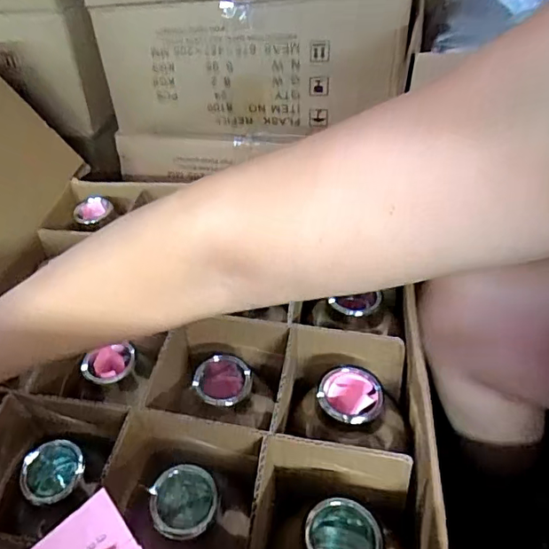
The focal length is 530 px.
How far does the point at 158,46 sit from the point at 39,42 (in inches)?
7.69

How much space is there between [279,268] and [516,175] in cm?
11.6

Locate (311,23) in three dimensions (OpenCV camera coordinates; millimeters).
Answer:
(50, -339, 699)

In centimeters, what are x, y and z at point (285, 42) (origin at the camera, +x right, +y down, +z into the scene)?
(1.5, -32.5, 72.1)

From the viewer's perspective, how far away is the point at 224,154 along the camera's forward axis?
85.0 cm

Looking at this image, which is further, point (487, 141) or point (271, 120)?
point (271, 120)

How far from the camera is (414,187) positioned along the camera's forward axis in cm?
23.0

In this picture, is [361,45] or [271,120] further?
[271,120]

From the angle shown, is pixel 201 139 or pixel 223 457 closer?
pixel 223 457

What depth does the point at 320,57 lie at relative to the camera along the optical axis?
0.729 m

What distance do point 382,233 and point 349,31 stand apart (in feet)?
1.815

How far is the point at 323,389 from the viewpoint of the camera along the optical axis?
1.614ft

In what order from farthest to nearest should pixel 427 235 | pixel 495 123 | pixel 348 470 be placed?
pixel 348 470 > pixel 427 235 > pixel 495 123

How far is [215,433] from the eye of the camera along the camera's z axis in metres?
0.453

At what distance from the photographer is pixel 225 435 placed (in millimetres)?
452

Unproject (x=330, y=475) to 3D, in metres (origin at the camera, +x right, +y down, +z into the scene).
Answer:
(0.042, 0.158, 0.457)

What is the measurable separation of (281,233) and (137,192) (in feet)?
1.675

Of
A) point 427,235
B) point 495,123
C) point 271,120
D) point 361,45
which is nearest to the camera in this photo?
point 495,123

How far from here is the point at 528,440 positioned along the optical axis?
58.5 centimetres

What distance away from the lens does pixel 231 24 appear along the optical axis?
28.46 inches

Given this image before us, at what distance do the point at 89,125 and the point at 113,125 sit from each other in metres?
0.042

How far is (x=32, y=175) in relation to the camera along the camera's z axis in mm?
715

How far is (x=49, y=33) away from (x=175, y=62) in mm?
205
